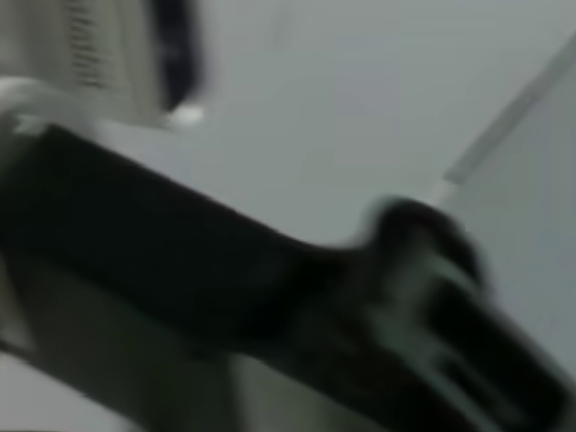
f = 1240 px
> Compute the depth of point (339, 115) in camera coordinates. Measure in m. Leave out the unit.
0.763
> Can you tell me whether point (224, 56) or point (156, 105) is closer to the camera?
point (156, 105)
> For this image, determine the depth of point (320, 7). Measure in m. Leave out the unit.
0.743
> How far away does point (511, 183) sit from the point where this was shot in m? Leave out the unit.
0.776
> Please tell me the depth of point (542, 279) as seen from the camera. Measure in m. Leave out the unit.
0.710
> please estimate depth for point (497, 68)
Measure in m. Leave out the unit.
0.802
